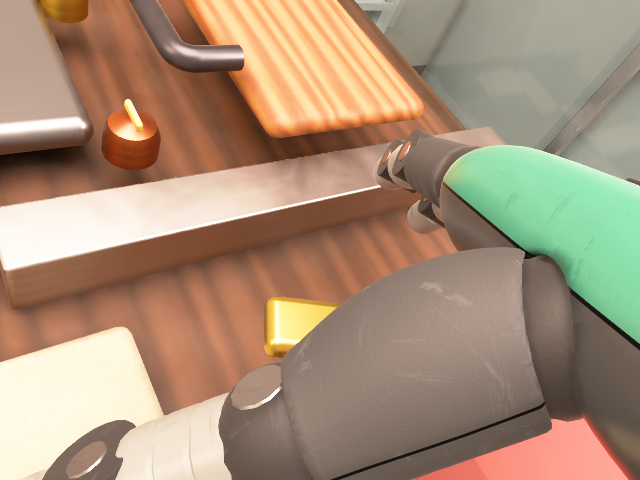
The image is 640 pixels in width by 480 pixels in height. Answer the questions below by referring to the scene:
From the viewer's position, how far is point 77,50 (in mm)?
413

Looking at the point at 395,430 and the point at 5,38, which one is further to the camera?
the point at 5,38

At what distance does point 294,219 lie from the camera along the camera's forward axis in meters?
0.348

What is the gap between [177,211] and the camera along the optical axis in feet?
0.984

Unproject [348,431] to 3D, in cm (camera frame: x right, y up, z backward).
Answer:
(0.5, -3.4, -9.2)

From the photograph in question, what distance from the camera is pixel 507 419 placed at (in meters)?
0.088

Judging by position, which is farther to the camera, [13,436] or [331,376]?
[13,436]

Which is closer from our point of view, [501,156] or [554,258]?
[554,258]

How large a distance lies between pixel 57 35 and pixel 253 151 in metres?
0.183

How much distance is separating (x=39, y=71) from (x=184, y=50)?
0.101 m

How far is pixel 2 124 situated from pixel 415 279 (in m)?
0.290

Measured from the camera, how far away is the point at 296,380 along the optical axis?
0.099 metres

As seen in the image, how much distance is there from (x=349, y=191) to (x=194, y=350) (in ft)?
0.483

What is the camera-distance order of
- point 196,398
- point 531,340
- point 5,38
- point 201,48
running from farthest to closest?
point 5,38
point 201,48
point 196,398
point 531,340

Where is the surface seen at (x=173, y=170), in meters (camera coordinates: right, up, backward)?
(-0.104, 0.049, -0.371)

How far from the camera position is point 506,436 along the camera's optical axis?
0.298 feet

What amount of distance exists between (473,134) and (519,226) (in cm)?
37.5

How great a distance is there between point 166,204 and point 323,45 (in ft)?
0.610

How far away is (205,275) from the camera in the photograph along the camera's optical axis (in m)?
0.328

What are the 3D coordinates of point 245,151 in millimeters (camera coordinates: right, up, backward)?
(-58, 69, -407)

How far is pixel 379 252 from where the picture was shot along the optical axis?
0.390 meters

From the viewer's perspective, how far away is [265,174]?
342mm

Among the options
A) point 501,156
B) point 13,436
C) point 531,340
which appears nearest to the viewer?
point 531,340
